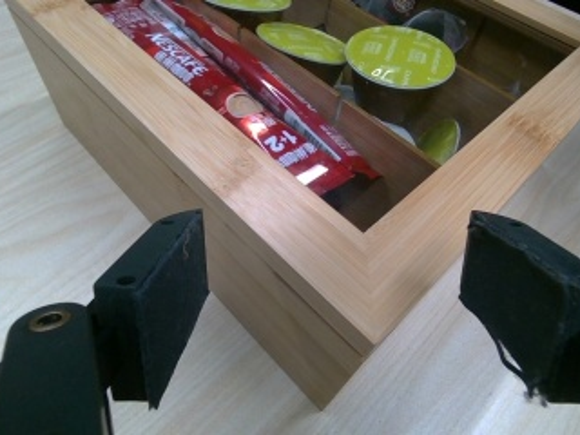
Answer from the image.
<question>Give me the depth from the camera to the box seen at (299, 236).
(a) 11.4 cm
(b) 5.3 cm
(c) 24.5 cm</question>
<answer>a</answer>
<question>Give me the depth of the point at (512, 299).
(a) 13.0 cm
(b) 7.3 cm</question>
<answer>b</answer>
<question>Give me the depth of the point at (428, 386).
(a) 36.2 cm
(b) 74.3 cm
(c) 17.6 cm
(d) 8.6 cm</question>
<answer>c</answer>
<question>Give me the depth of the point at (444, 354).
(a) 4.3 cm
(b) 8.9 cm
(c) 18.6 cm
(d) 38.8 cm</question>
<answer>c</answer>
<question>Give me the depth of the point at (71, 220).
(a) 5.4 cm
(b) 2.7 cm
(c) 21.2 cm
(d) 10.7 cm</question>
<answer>c</answer>
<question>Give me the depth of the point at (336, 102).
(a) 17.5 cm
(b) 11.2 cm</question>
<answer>a</answer>
